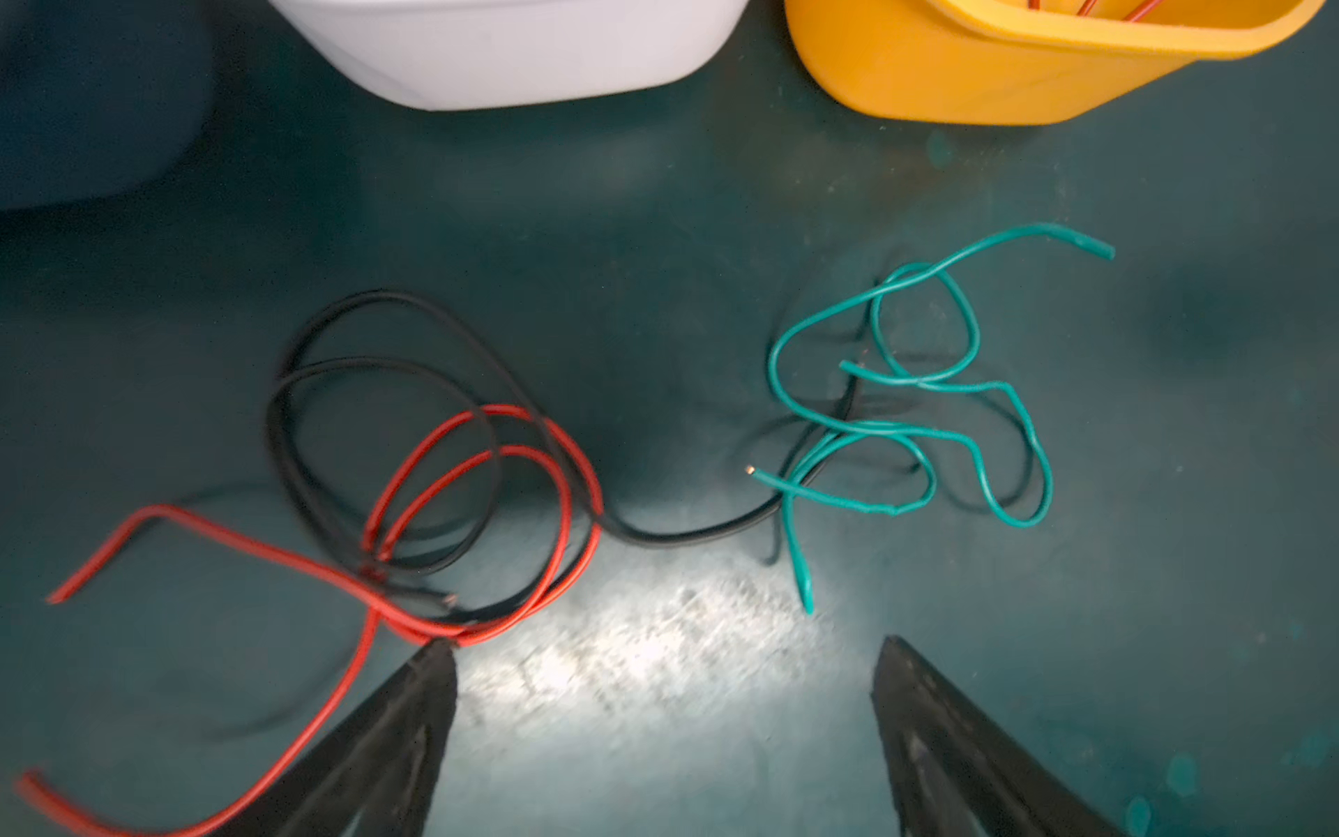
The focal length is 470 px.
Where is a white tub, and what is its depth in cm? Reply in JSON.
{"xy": [434, 54], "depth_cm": 12.0}
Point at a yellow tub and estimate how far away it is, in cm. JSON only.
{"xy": [978, 62], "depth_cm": 13.6}
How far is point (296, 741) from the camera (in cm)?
15.1
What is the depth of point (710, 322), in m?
0.17
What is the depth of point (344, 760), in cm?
6.2
